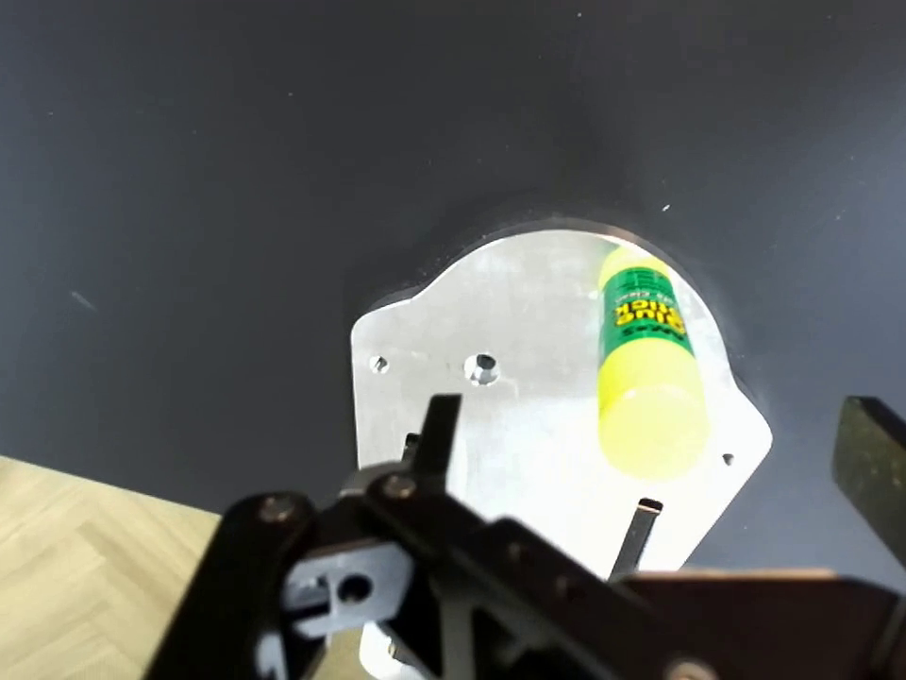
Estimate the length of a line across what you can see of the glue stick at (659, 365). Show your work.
True span ≈ 3.0 cm
Opposite edges: (599, 367), (697, 364)
Apparent span = √((697 - 599)² + (367 - 364)²) = 98 px
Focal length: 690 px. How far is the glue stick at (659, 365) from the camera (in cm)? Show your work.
Depth = focal length × true span / apparent span = 690 × 3.0 / 98 = 21.1 cm
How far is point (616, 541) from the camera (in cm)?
34.8
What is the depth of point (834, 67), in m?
0.256
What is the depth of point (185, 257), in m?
0.318
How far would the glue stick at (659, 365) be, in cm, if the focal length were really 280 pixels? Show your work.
Depth = focal length × true span / apparent span = 280 × 3.0 / 98 = 8.6 cm
